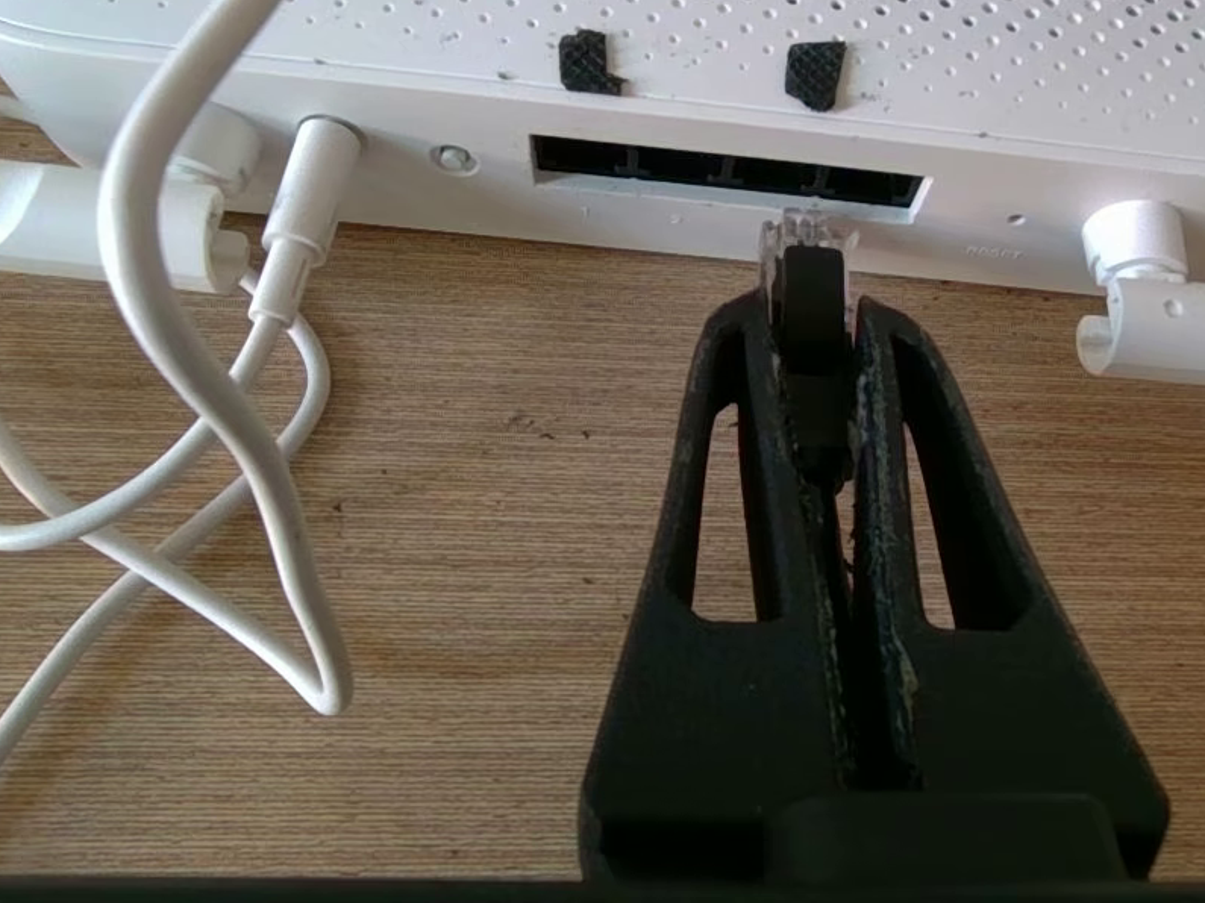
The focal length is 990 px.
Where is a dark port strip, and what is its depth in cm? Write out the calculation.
Pixel: (726, 176)
Edges: (532, 155), (919, 190)
Size in the image = sqrt((919 - 532)**2 + (190 - 155)**2) = 389 px
Physical size ~ 5.6 cm
Distance from the camera = focal length * physical size / size in the image = 990 * 5.6 / 389 = 14.3 cm
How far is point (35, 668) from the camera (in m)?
0.124
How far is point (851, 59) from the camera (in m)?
0.135
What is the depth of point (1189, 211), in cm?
14.1
